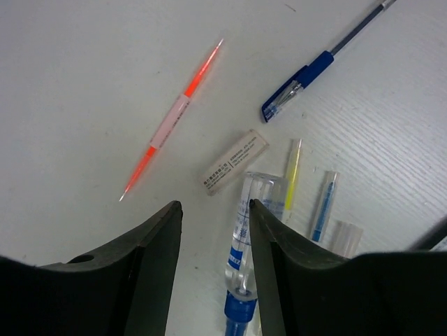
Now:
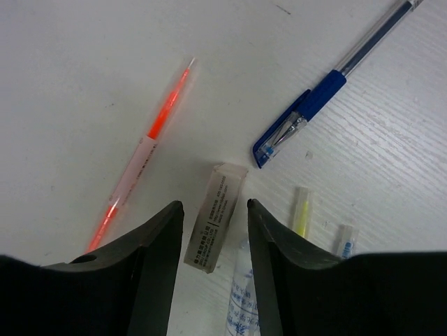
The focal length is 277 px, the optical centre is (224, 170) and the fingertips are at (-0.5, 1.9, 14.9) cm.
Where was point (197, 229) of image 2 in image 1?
[217, 162]
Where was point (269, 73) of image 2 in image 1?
[278, 52]
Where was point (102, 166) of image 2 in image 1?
[147, 117]
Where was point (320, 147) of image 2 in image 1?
[313, 109]
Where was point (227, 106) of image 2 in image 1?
[245, 75]
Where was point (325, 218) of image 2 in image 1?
[314, 164]
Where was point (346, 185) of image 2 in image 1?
[332, 139]
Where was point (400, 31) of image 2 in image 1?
[376, 26]
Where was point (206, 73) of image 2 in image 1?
[230, 51]
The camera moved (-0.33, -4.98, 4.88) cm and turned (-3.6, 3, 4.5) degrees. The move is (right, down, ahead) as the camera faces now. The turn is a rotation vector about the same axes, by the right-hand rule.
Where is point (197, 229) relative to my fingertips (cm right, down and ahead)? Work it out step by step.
Match in image 1: (217, 162)
Lens distortion: small
With the camera's turn undone = (217, 162) rotated by (3.6, -3, -4.5) degrees = (201, 146)
Disparity in y = 146 - 229 = -83 px
Pixels from centre = 146 - 170 = -24 px
Depth = (focal length * move down - pixels from centre * move ahead) / disparity = (277 * (-4.98) - (-24) * 4.88) / (-83) = (-1379.46 - (-117.12)) / (-83) = -1262.34 / (-83) = 15.2 cm
Right of the camera = (x - centre x) * depth / focal length = (197 - 224) * 15.2 / 277 = -1.5 cm
Down from the camera = (y - centre y) * depth / focal length = (229 - 170) * 15.2 / 277 = 3.2 cm
From the fingertips = (right, down, depth) - fingertips = (-1.5, 3.2, 15.2) - (-0.5, 1.9, 14.9) = (-1.0, 1.3, 0.3) cm
Between the fingers? maybe
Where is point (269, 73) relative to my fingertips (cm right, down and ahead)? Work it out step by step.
Match in image 1: (278, 52)
Lens distortion: small
With the camera's turn undone = (278, 52) rotated by (3.6, -3, -4.5) degrees = (254, 28)
Disparity in y = 28 - 73 = -45 px
Pixels from centre = 28 - 170 = -142 px
Depth = (focal length * move down - pixels from centre * move ahead) / disparity = (277 * (-4.98) - (-142) * 4.88) / (-45) = (-1379.46 - (-692.96)) / (-45) = -686.5 / (-45) = 15.3 cm
Right of the camera = (x - centre x) * depth / focal length = (269 - 224) * 15.3 / 277 = 2.5 cm
Down from the camera = (y - centre y) * depth / focal length = (73 - 170) * 15.3 / 277 = -5.4 cm
From the fingertips = (right, down, depth) - fingertips = (2.5, -5.4, 15.3) - (-0.5, 1.9, 14.9) = (3.0, -7.3, 0.4) cm
Between the fingers? no
